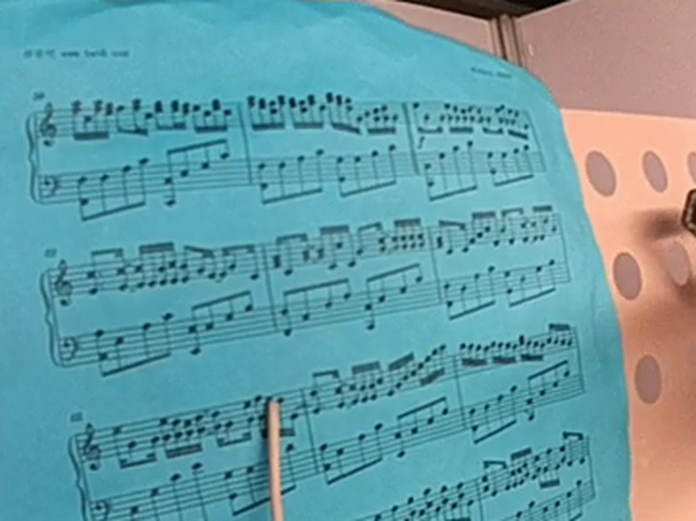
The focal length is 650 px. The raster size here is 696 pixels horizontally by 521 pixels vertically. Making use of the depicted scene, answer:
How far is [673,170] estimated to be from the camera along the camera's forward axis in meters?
0.279

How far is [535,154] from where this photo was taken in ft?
0.709

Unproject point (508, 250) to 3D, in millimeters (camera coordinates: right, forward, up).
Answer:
(52, 204, 3)

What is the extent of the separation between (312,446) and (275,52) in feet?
0.358

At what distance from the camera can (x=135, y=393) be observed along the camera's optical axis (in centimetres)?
14.8

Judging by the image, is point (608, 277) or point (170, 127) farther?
point (608, 277)

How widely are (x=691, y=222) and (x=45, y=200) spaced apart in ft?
0.742

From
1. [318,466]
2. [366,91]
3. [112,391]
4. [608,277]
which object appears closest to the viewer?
[112,391]

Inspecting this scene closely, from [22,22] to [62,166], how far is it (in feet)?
0.132

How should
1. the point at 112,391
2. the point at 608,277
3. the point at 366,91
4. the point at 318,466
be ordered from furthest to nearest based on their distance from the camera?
the point at 608,277 → the point at 366,91 → the point at 318,466 → the point at 112,391

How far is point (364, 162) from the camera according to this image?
18.5 cm

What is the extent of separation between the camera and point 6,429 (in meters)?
0.131

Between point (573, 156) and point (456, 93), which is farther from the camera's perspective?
point (573, 156)

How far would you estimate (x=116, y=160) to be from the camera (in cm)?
15.3

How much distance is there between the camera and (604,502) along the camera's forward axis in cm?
21.2

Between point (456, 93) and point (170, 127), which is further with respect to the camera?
point (456, 93)

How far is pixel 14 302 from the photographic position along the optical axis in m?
0.138

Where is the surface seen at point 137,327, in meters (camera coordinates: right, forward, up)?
(-0.051, 0.150, -0.016)

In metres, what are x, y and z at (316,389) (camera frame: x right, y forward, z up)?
(-0.008, 0.170, -0.034)

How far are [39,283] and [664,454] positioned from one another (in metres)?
0.236

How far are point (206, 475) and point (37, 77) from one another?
4.27 inches

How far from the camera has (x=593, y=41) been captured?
0.759 meters

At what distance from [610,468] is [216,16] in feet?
0.655
